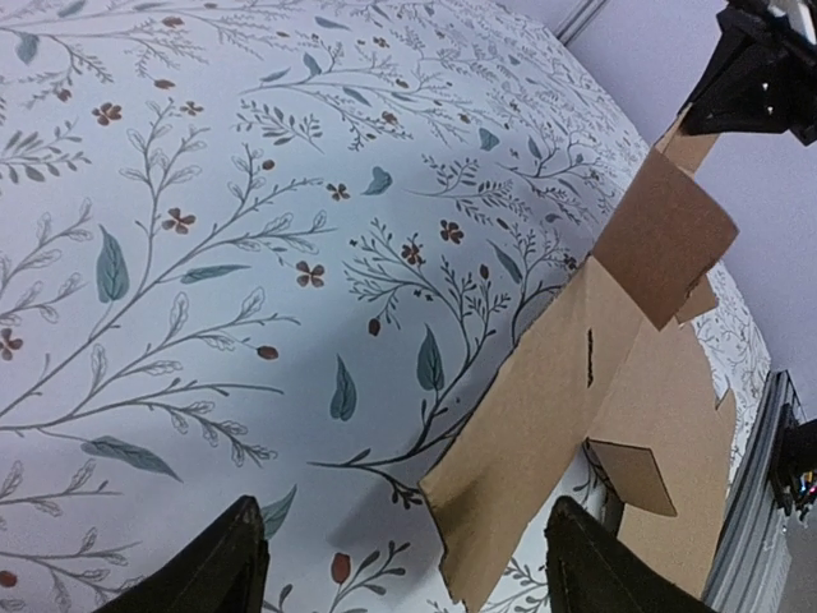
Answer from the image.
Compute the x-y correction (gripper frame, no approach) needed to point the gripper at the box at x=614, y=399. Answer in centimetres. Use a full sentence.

To line the gripper up with the box at x=614, y=399 in its own frame, it should move 12.0 cm to the right and 6.0 cm down.

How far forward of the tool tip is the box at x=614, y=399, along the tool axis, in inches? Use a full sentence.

The remaining forward travel before the fingers are even with the box at x=614, y=399 is 4.7 in.

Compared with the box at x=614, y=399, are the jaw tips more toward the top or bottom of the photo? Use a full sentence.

The jaw tips are closer to the bottom edge than the box at x=614, y=399.

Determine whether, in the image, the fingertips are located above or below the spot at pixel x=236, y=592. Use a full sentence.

The fingertips appear above the spot at pixel x=236, y=592 in the image.

